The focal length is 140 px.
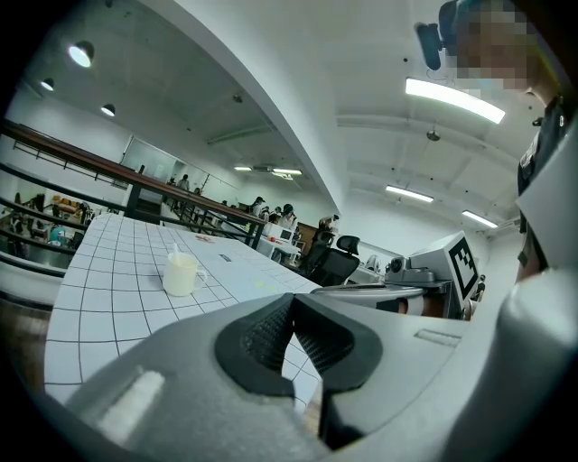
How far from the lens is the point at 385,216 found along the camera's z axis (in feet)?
12.579

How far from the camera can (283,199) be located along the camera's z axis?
5445mm

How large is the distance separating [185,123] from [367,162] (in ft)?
22.051

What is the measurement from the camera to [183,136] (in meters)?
4.038

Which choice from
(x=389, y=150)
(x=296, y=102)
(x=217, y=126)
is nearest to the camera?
(x=296, y=102)

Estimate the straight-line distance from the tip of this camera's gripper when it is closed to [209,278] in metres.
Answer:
0.440

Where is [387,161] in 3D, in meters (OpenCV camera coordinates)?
(2.373, -1.645, 2.724)

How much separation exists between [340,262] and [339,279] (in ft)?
0.634

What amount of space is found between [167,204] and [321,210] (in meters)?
6.019

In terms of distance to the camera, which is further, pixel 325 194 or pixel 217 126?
pixel 217 126

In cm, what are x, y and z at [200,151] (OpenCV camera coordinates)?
(-388.5, -335.9, 484.9)

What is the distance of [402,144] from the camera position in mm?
2072

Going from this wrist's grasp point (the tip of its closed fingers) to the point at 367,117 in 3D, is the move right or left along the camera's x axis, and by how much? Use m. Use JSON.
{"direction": "right", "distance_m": 1.376}

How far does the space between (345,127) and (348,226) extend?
2956 mm

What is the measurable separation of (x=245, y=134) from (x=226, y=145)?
1747 mm

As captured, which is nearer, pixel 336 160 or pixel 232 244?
pixel 232 244

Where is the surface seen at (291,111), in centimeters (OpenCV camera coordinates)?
(0.8, -135.2, 129.4)

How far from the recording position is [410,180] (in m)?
2.880

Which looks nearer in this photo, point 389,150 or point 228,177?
point 389,150

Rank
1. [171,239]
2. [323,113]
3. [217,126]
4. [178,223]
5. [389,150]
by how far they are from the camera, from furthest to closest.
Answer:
[217,126] > [389,150] > [323,113] > [178,223] > [171,239]

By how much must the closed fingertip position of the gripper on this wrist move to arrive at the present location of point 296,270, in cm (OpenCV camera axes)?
(6.2, 42.7, 141.0)

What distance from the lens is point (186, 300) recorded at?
0.268 metres

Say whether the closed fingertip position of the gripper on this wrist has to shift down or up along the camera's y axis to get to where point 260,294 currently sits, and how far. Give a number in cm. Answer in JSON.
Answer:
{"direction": "down", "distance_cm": 18.9}

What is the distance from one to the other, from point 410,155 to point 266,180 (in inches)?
205.22

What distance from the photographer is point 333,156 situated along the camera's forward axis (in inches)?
104.37

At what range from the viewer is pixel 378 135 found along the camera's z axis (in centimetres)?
218.4

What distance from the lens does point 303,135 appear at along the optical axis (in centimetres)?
162.0
